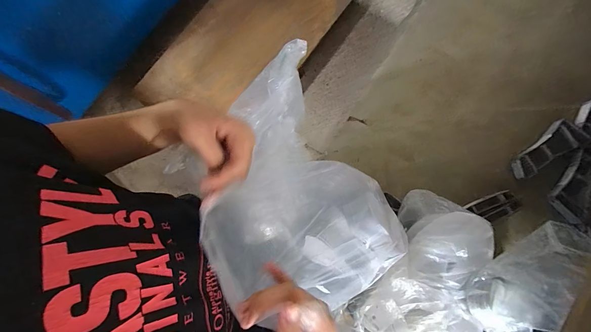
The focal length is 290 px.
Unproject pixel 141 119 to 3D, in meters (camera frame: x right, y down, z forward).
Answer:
(-0.190, -0.058, 0.358)

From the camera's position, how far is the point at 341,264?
0.485 m

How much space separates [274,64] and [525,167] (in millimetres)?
585

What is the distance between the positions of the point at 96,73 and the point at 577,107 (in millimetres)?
1731

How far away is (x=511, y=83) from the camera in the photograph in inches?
27.11

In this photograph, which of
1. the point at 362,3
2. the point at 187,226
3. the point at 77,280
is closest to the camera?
the point at 77,280

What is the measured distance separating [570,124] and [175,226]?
2.761 ft

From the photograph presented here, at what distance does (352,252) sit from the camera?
1.590 feet

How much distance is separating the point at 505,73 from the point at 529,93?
0.232 ft

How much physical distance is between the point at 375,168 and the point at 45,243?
1.934 ft

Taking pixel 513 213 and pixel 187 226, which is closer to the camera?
pixel 187 226

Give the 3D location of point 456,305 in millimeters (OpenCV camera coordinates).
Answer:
(293, 255, 527)

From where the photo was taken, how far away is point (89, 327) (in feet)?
0.635

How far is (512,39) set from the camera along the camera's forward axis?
71.0 centimetres

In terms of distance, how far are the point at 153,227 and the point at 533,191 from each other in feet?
2.440

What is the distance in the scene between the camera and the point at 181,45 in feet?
4.854

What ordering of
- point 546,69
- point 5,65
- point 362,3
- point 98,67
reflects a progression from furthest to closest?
point 362,3 > point 98,67 > point 5,65 > point 546,69

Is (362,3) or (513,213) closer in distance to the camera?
(513,213)

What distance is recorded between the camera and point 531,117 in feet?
2.182

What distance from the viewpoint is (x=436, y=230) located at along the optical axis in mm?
543

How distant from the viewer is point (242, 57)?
4.835ft

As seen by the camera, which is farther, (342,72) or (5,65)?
(342,72)

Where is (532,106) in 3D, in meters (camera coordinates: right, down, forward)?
(0.551, -0.139, 0.673)
